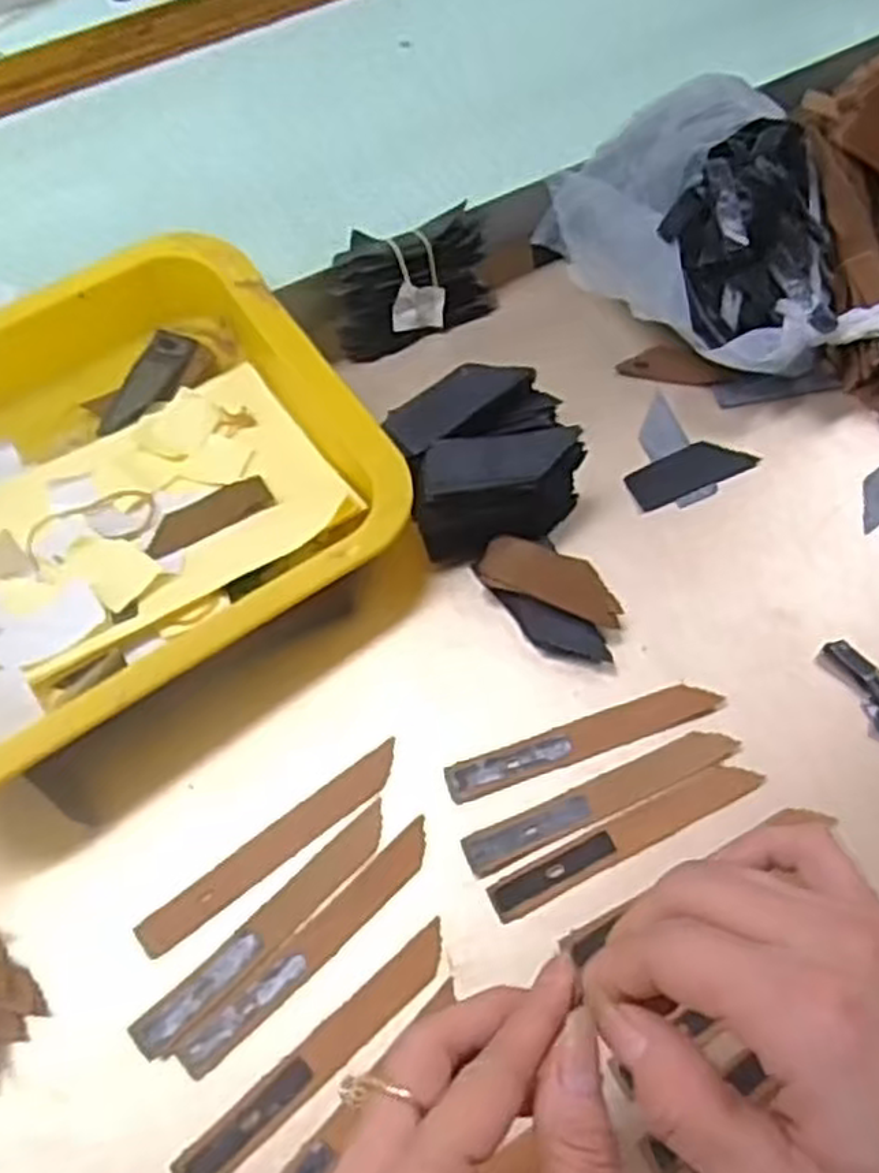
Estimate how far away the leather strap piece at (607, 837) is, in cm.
40.4
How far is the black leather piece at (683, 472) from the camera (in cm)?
48.5
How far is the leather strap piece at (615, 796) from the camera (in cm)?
41.3
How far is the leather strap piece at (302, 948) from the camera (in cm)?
38.9
